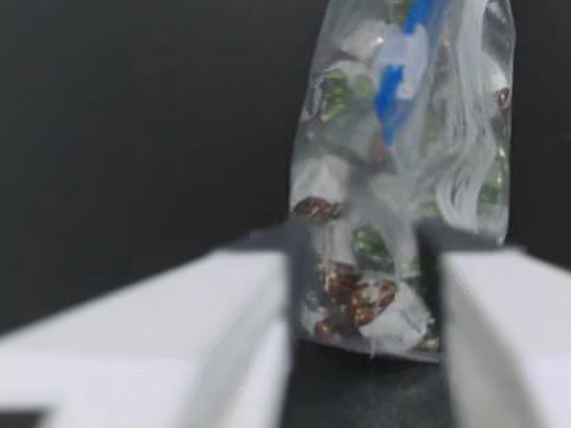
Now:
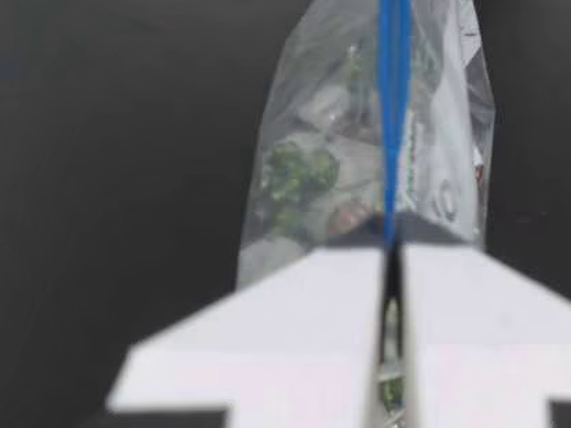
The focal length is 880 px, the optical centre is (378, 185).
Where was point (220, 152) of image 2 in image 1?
[269, 81]
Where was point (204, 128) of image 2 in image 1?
[253, 60]
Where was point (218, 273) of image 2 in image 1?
[270, 188]
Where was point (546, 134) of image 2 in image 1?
[570, 63]
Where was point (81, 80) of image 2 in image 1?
[140, 17]
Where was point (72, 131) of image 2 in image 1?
[134, 64]
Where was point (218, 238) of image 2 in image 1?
[269, 158]
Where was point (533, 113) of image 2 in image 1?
[557, 44]
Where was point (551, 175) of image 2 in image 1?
out of view
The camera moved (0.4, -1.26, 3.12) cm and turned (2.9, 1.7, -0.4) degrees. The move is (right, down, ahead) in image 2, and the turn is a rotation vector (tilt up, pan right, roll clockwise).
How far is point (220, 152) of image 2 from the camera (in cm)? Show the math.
In image 1: (269, 81)
Lens distortion: small
Without the rotation = (269, 81) rotated by (-2.9, -1.7, 0.4) degrees = (244, 125)
Parallax in y = 125 − 152 = -27 px
Pixels from centre = 125 − 185 = -60 px
Depth = (focal length × move down − pixels from centre × move ahead) / parallax = (880 × (-1.26) − (-60) × 3.12) / (-27) = (-1108.8 − (-187.2)) / (-27) = -921.6 / (-27) = 34.1 cm
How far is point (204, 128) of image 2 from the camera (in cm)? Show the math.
In image 1: (253, 60)
Lens distortion: small
Without the rotation = (253, 60) rotated by (-2.9, -1.7, 0.4) degrees = (228, 104)
Parallax in x = 228 − 204 = 24 px
Pixels from centre = 228 − 378 = -150 px
Depth = (focal length × move right − pixels from centre × move ahead) / parallax = (880 × 0.4 − (-150) × 3.12) / 24 = (352 − (-468)) / 24 = 820 / 24 = 34.2 cm
